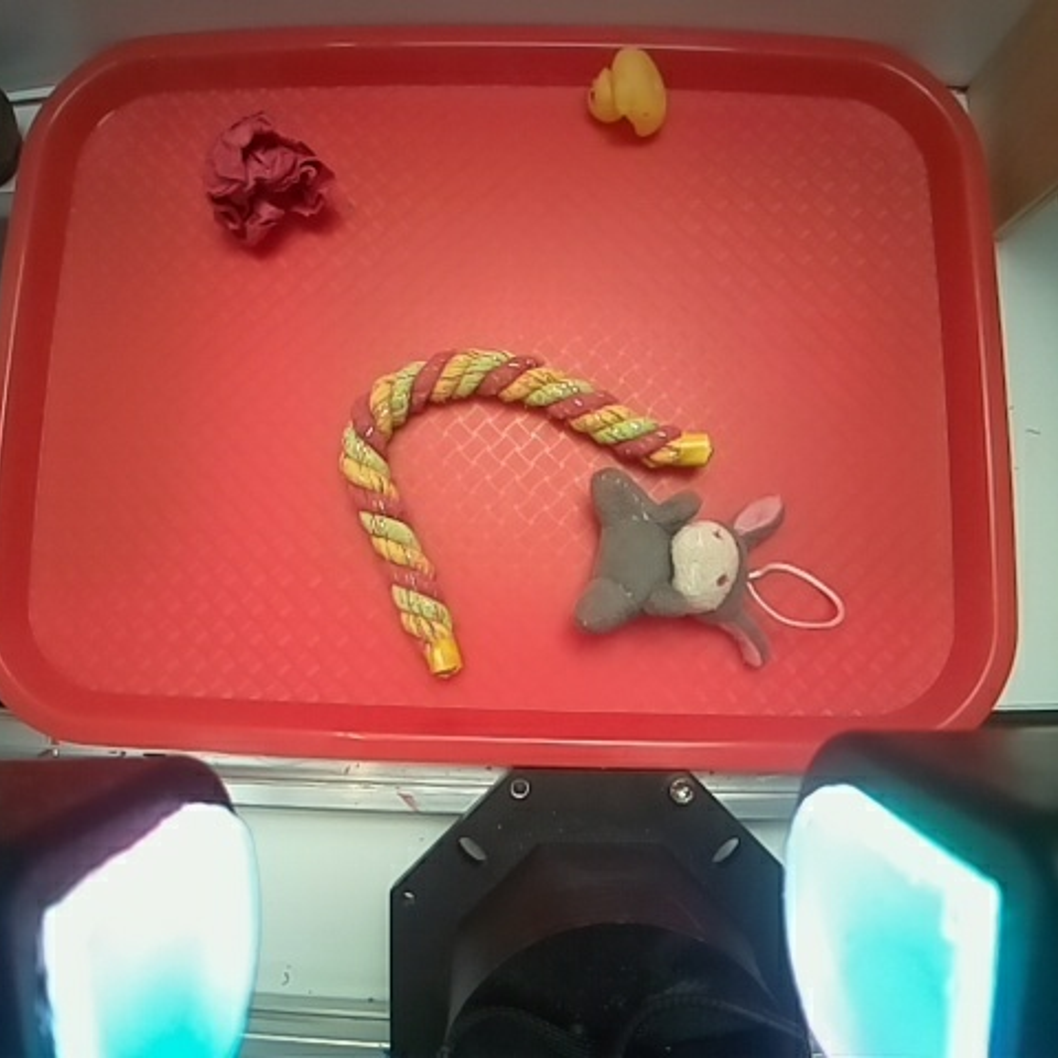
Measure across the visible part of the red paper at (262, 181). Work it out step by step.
Physical span ≈ 4.7 cm
Edge pixels: (220, 224), (301, 143)
Apparent span = √((301 - 220)² + (224 - 143)²) = 115 px
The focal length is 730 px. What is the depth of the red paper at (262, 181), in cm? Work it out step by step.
Distance from the camera = focal length × physical span / apparent span = 730 × 4.7 / 115 = 29.8 cm
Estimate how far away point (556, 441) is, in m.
0.293
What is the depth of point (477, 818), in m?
0.268
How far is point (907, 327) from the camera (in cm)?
29.6
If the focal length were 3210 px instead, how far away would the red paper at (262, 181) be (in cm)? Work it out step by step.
Distance from the camera = focal length × physical span / apparent span = 3210 × 4.7 / 115 = 131.2 cm
